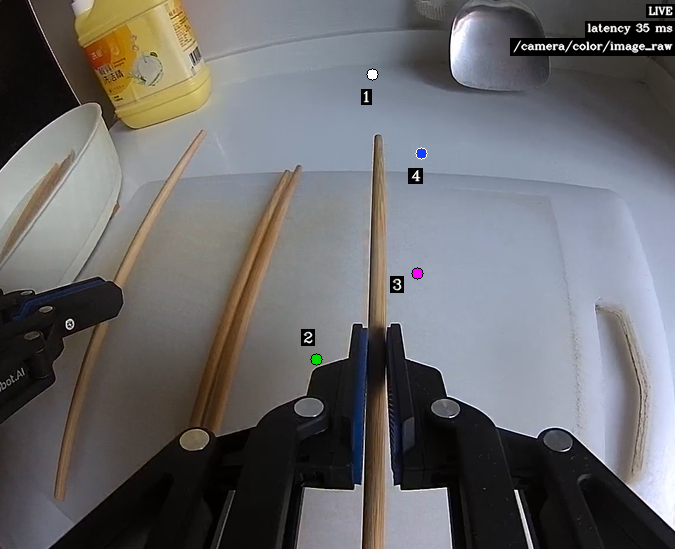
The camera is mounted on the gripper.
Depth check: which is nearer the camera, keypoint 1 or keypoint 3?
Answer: keypoint 3
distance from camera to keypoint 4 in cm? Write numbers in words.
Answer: twenty-five centimetres
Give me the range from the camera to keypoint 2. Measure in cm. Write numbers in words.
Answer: seventeen centimetres
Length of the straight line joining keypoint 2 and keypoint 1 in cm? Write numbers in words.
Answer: thirty-one centimetres
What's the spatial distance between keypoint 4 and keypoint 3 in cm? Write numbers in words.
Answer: eleven centimetres
